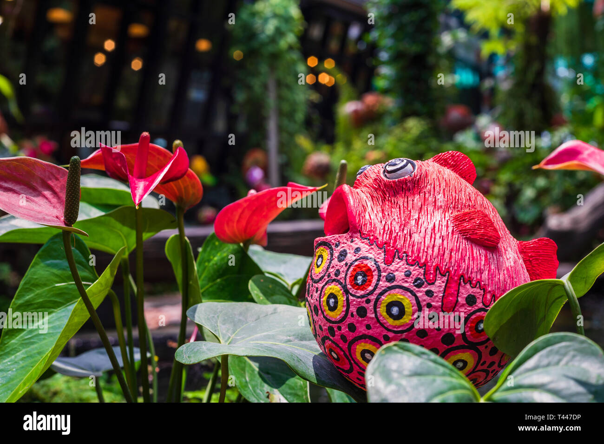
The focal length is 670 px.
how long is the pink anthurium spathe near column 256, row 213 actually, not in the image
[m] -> My estimate is 0.117m.
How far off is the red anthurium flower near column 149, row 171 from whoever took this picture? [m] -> Estimated at 0.620m.
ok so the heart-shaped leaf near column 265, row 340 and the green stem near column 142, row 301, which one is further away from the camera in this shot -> That's the green stem.
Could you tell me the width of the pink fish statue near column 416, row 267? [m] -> It's about 0.205m across.
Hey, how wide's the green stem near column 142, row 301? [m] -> 0.007m wide.
